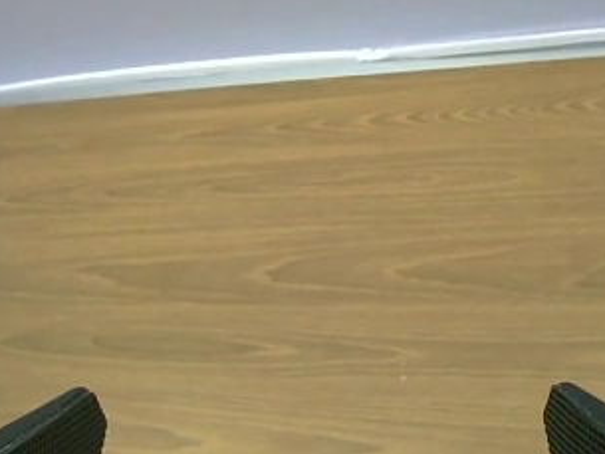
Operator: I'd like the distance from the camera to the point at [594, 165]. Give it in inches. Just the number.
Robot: 23.7
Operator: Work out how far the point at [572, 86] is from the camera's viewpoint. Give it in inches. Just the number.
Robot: 26.2
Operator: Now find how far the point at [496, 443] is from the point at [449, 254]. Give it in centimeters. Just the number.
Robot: 15.9
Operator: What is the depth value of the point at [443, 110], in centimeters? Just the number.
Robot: 69.5
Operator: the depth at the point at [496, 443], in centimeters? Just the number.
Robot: 48.4
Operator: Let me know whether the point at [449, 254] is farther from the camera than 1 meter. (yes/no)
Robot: No.
